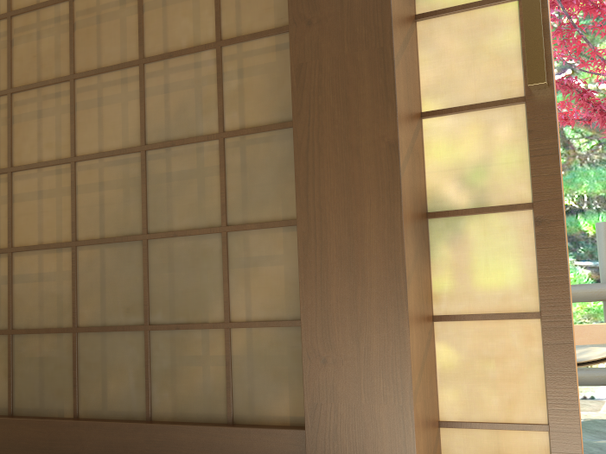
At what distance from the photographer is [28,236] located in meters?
2.29

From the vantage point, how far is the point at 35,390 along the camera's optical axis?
87.8 inches

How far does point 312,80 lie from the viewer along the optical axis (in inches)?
71.7

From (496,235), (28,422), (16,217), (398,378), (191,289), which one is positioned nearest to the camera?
(398,378)

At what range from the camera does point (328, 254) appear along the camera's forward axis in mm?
1767

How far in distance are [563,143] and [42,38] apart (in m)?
6.23

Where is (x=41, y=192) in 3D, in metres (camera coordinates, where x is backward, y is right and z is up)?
(-2.28, -0.79, 0.11)

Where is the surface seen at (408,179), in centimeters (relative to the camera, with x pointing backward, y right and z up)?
(-176, 24, 11)

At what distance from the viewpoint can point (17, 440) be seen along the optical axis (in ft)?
7.15

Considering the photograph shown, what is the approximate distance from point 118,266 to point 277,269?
1.64ft

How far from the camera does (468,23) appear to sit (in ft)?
6.18

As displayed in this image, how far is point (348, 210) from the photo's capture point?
5.76 feet

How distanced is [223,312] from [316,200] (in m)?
0.42

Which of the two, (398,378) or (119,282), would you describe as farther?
(119,282)

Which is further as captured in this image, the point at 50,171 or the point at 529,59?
the point at 50,171

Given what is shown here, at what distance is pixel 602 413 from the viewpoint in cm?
497

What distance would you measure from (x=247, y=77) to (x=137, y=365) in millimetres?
835

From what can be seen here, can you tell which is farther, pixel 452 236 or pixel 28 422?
pixel 28 422

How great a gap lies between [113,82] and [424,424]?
1.28 metres

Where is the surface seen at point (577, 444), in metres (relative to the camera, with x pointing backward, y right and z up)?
(-1.69, 0.60, -0.47)

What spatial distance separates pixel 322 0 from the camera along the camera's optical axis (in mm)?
1830

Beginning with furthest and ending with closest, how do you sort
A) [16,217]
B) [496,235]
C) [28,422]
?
[16,217] → [28,422] → [496,235]

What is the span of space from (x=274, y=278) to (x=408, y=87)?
568 millimetres
